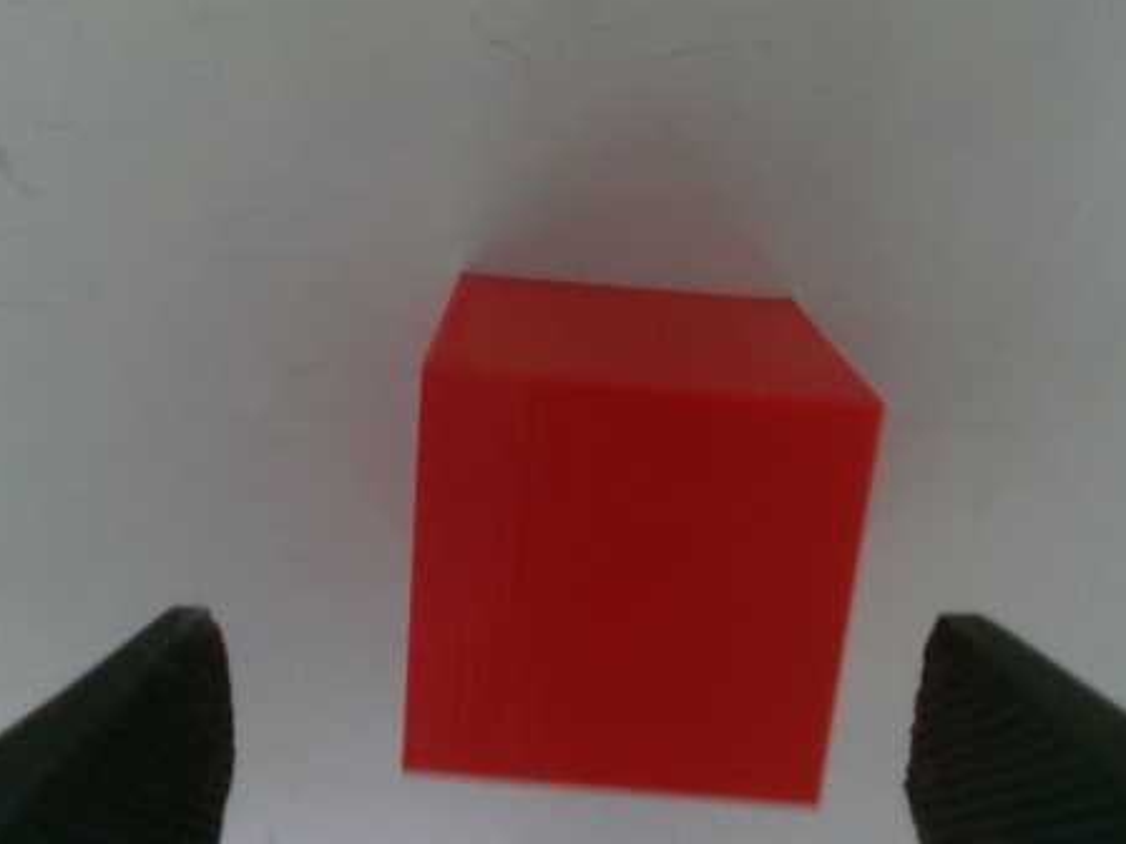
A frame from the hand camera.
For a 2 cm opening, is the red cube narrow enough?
No
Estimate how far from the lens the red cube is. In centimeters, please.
11.7 cm
